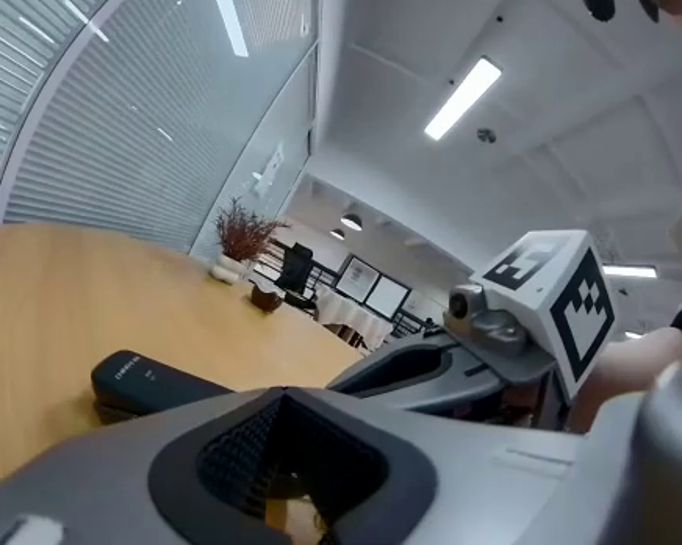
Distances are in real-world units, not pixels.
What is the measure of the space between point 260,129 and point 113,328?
1602mm

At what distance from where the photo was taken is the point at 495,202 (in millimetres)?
3784

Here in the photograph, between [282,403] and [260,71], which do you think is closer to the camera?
[282,403]

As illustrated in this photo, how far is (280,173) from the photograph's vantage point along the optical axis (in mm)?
2385

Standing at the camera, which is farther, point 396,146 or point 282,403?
point 396,146

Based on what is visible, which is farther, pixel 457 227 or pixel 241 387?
pixel 457 227

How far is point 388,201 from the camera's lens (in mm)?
3807

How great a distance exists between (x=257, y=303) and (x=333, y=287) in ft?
7.947

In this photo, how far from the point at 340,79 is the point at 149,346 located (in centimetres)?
348.8

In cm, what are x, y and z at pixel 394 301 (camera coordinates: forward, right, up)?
(287.8, 65.7, -34.7)

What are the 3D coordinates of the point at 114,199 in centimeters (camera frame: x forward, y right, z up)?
(54.0, -73.0, 25.3)

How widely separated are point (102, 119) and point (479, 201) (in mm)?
4606

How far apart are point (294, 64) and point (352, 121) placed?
7.419 ft

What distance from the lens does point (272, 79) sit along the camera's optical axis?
1187mm

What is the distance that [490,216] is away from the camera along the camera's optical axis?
12.701ft

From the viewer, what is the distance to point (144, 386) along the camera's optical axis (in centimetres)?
11.5

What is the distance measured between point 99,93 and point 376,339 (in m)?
2.866

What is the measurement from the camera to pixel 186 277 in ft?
1.707

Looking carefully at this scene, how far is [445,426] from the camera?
6.6cm

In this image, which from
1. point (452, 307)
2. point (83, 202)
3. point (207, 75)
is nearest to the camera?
point (452, 307)

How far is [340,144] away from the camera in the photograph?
3.565 meters

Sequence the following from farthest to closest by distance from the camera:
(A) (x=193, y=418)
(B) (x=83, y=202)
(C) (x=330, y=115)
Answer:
(C) (x=330, y=115)
(B) (x=83, y=202)
(A) (x=193, y=418)

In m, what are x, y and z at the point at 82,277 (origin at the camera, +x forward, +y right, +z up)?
(0.219, -0.376, -0.007)
